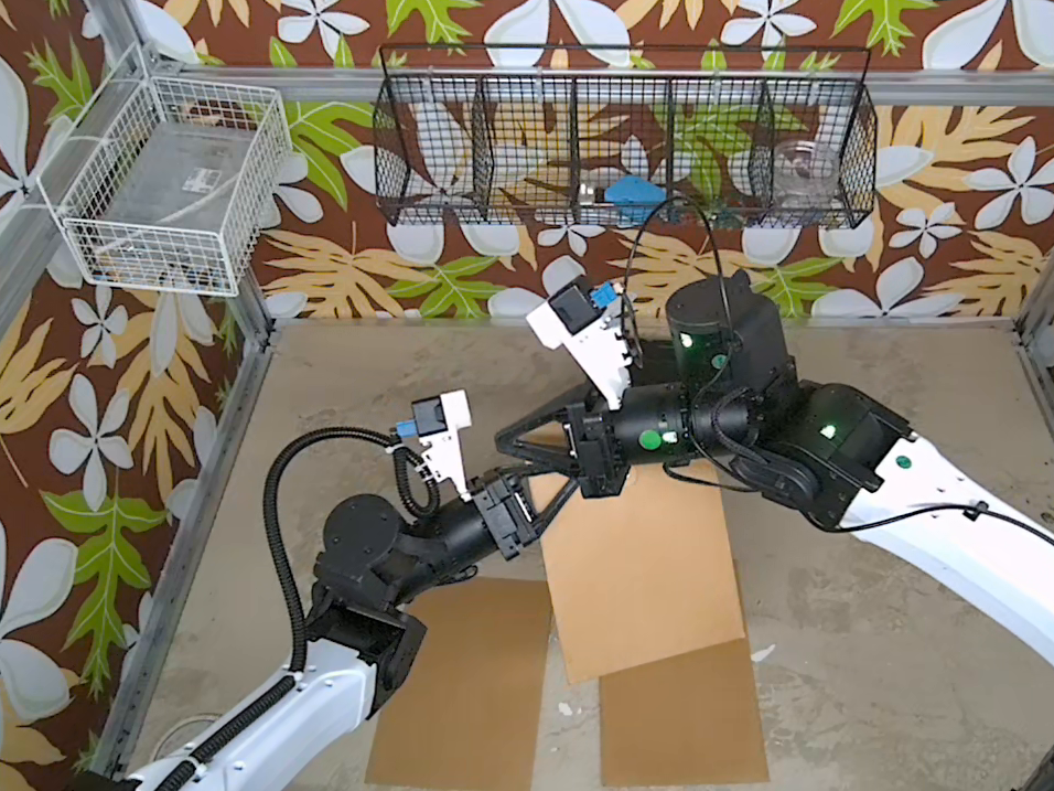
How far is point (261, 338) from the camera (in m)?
1.255
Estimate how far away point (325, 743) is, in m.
0.565
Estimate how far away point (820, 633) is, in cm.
93.0
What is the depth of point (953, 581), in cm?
48.2
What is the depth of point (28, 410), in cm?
77.2
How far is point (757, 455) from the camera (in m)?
0.517
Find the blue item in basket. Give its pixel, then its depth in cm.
(640, 200), 95.5 cm
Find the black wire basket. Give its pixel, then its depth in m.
(520, 138), 1.018 m
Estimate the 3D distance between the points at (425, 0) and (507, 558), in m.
0.630
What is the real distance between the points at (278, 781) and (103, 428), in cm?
55.4
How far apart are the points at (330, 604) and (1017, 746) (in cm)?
71.1
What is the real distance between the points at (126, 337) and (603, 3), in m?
0.662
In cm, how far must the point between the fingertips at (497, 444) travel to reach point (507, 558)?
9.7
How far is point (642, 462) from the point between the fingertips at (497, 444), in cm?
12.0
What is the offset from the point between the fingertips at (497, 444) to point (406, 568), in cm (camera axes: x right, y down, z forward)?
-7.1, 9.7, 0.3
